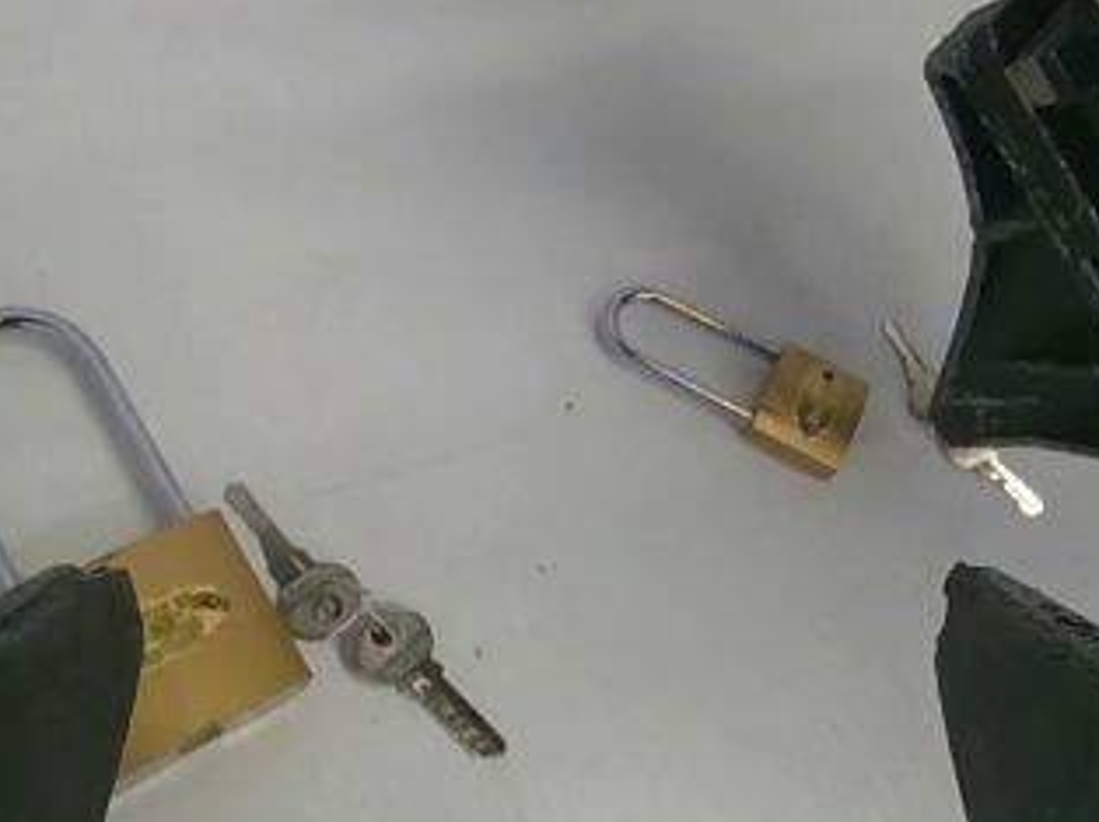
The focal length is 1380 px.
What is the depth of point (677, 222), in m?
0.391
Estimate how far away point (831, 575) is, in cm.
35.5
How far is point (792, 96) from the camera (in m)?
0.421
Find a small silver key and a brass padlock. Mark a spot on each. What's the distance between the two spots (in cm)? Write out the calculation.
Small silver key: pixel (383, 645), depth ≈ 31.7 cm
Brass padlock: pixel (803, 417), depth ≈ 36.0 cm
Difference in the image plane ≈ 11.8 cm
Depth difference = 36.0 - 31.7 = 4.3 cm
Distance = √(difference in the image plane² + depth difference²) = √(11.8² + 4.3²) = 12.6 cm
